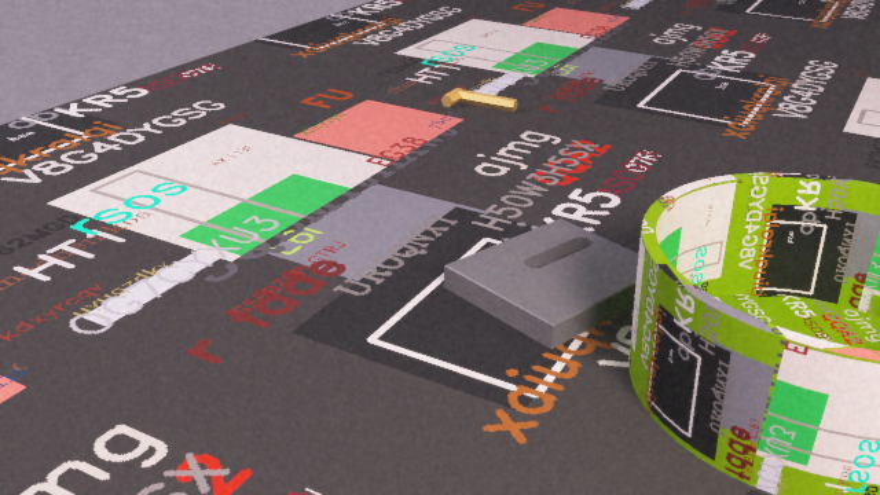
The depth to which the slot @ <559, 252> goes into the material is 5 millimetres.
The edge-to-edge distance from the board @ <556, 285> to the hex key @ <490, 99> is 149 millimetres.
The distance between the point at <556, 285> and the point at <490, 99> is 210 millimetres.
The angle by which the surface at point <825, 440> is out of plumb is 2°.
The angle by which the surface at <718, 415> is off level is 88°.
